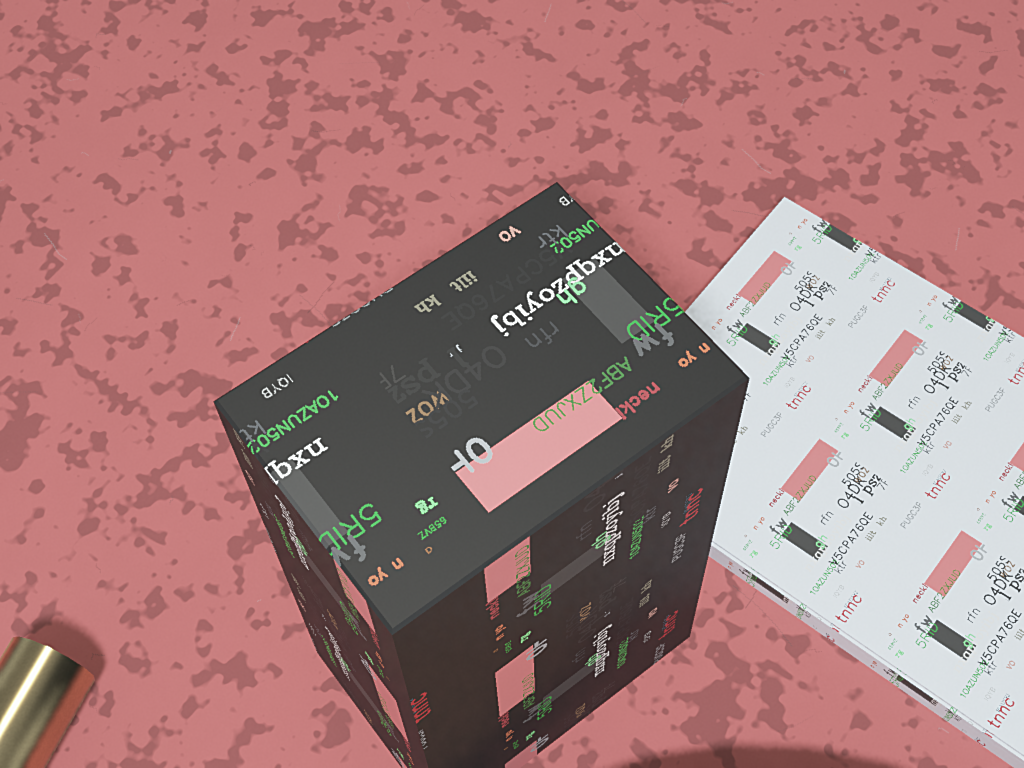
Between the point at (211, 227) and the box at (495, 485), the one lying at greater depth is the point at (211, 227).
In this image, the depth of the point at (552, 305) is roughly 13in.
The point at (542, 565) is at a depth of 12in.
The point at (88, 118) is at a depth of 22in.
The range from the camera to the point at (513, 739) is 16in.
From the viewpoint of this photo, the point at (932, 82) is 22in away.
